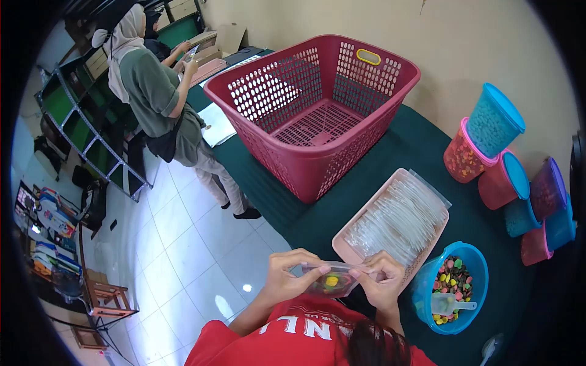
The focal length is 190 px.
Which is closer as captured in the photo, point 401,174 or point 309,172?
point 309,172

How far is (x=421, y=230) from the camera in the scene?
410mm

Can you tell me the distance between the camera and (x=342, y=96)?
0.75m

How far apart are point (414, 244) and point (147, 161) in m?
2.50

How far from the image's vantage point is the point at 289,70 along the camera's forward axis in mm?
595

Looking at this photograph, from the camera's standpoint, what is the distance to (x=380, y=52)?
1.643 feet

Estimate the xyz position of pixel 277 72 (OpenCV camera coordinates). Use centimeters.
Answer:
(-7.0, -36.3, 57.2)

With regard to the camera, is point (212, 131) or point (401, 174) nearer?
point (401, 174)

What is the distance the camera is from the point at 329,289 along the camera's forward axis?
0.887ft

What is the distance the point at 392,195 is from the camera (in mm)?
463

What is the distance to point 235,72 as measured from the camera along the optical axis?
47.5 centimetres

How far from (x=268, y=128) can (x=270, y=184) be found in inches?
9.53

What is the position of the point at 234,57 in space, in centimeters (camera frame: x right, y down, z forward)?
(-49.8, -93.9, 118.8)

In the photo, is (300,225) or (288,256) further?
(300,225)

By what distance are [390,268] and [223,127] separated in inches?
30.98

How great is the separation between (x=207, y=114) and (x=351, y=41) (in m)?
0.73

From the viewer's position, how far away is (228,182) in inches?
43.88

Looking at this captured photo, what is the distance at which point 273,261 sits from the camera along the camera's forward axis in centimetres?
23.5

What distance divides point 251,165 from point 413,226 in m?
0.54

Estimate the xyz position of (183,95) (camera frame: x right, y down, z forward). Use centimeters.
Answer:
(-44.0, -31.5, 57.7)

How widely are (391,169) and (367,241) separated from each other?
234 mm

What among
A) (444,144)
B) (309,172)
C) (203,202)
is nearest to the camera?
(309,172)

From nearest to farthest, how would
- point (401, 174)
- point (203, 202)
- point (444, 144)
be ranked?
point (401, 174)
point (444, 144)
point (203, 202)
